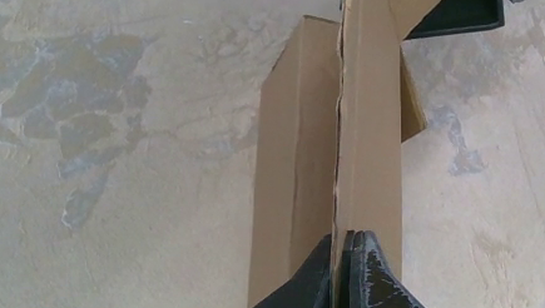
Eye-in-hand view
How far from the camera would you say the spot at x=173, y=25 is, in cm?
about 35.0 centimeters
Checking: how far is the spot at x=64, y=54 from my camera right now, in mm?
about 330 millimeters
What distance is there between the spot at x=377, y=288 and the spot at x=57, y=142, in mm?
about 253 millimeters
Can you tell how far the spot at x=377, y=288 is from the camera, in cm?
about 10.3 centimeters
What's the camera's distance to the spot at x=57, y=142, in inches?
about 12.4 inches
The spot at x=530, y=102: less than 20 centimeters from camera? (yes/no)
no
